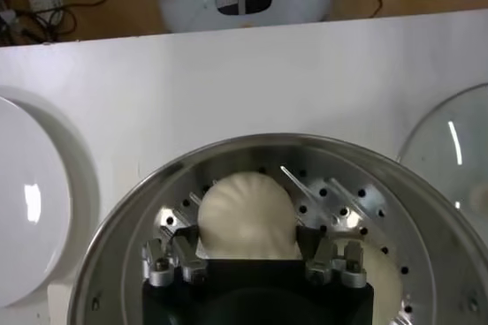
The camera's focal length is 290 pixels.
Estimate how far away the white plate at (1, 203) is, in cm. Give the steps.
Actual size ≈ 29.7 cm
Edges: (10, 101), (10, 304)
Size in the image = 304 − 101 = 203 px
Depth = focal length × actual size / size in the image = 290 × 29.7 / 203 = 42.4 cm
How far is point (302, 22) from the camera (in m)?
0.863
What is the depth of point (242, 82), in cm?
39.7
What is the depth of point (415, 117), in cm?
38.3
